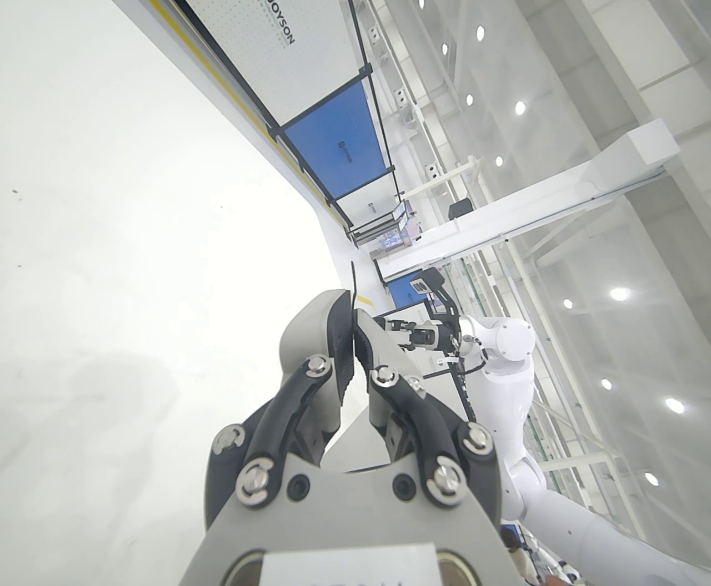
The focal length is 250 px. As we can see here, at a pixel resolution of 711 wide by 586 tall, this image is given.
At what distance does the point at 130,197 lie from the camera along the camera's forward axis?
0.680 feet

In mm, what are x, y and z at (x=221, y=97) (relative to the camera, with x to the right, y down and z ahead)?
(-732, -1156, 1423)

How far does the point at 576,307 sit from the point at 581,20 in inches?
136.19

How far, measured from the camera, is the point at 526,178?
12.077 feet

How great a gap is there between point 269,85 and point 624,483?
260.73 inches

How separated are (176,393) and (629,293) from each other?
451.1cm

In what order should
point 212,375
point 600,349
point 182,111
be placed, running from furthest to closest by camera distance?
point 600,349, point 182,111, point 212,375

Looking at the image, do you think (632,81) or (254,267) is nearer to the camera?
(254,267)

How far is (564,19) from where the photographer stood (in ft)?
9.181

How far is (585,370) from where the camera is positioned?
12.767 ft

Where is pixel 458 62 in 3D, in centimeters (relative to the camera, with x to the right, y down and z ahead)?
(180.4, -387.2, 404.9)

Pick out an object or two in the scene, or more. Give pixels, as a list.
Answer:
- black zip tie (354, 283)

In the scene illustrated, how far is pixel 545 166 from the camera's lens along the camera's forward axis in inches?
133.23

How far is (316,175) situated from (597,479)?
615.8 cm

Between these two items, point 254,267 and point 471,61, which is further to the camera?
point 471,61

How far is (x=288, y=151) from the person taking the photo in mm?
2077

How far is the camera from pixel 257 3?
4.262ft

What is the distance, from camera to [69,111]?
7.18 inches
